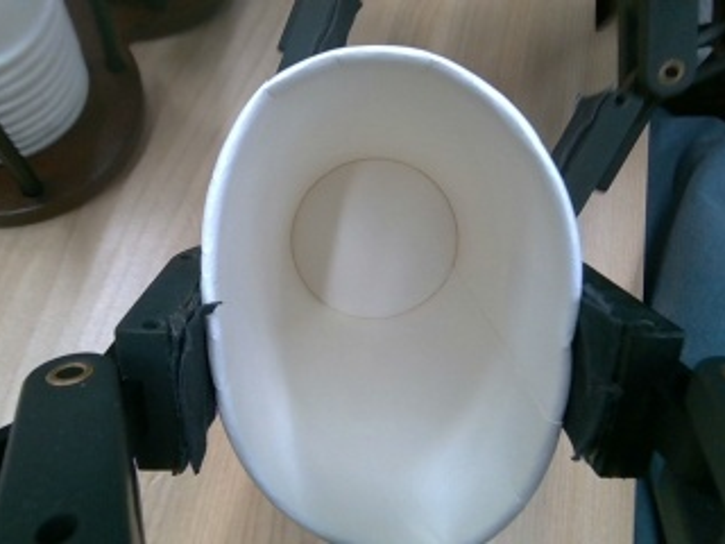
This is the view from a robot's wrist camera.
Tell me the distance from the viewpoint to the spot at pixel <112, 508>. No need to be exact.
Estimated at 2 in.

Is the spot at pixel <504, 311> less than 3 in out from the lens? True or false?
false

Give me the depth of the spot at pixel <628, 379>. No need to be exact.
Somewhere near 3 in.

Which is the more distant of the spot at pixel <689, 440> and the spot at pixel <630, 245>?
The spot at pixel <630, 245> is more distant.

